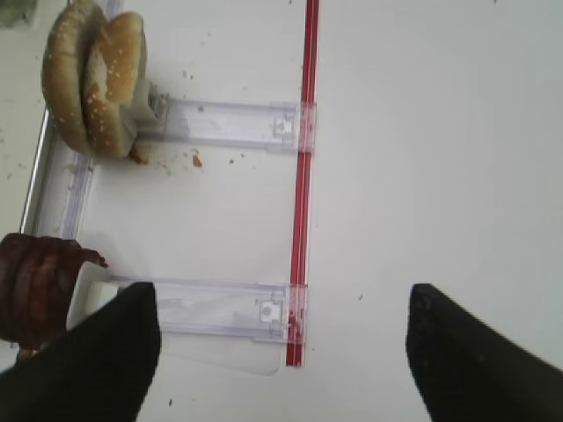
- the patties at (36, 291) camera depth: 9.2 inches
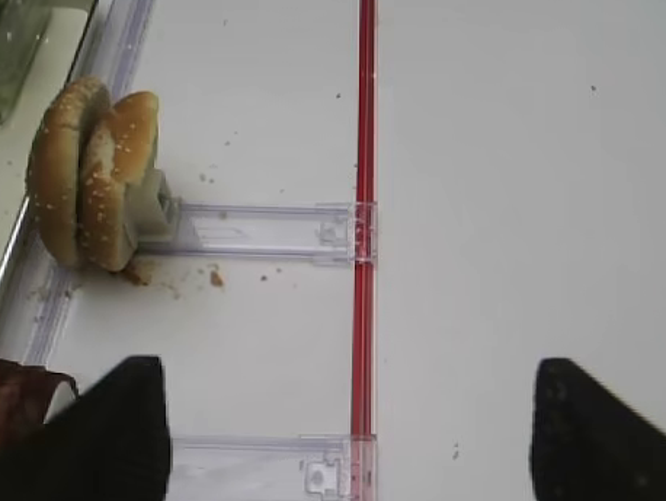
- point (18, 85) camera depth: 18.3 inches
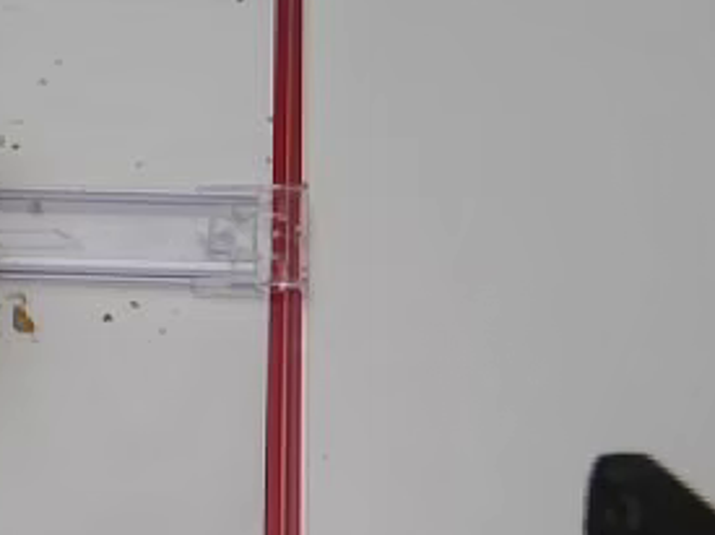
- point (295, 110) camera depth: 17.4 inches
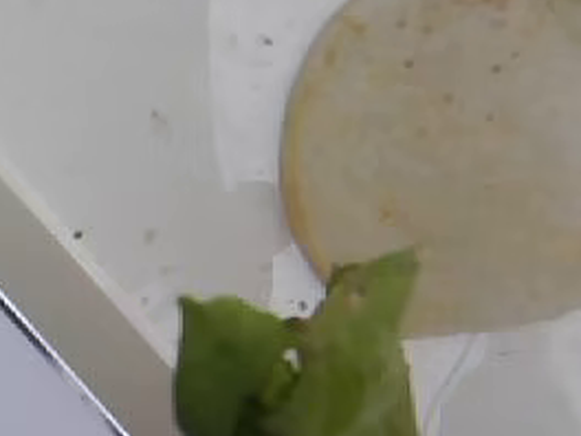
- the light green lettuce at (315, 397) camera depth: 4.8 inches
